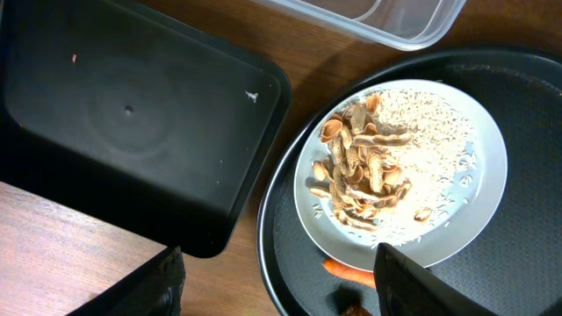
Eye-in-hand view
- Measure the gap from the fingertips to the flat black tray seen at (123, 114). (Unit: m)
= 0.238
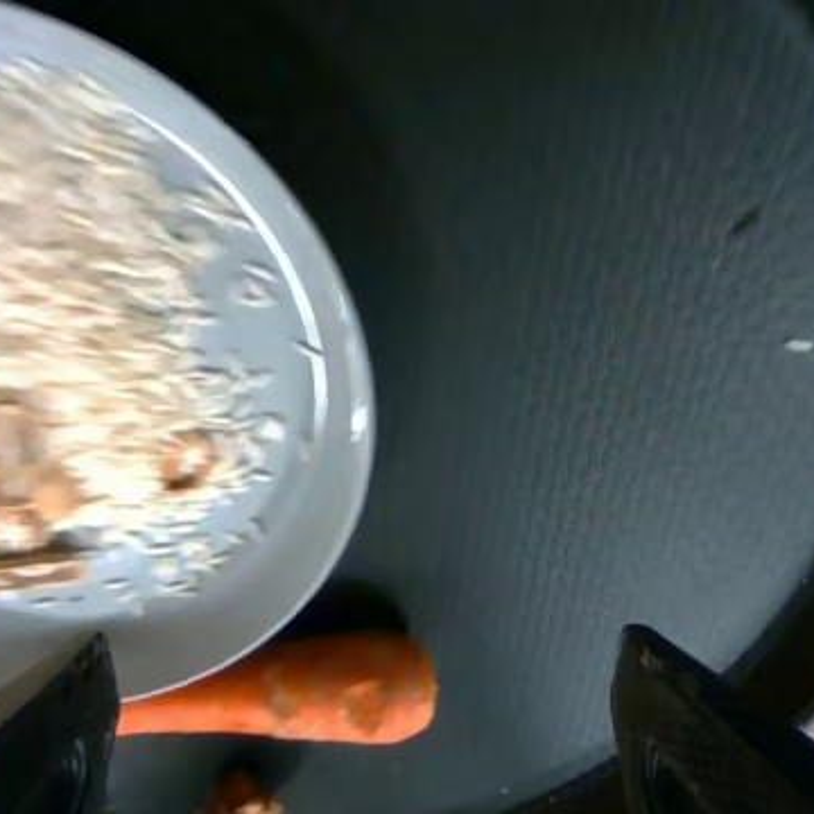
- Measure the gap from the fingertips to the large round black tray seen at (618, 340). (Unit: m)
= 0.130
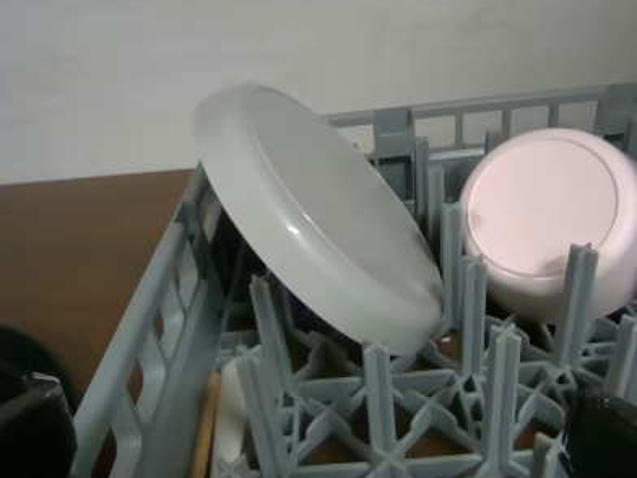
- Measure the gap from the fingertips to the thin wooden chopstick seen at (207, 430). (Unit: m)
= 0.204
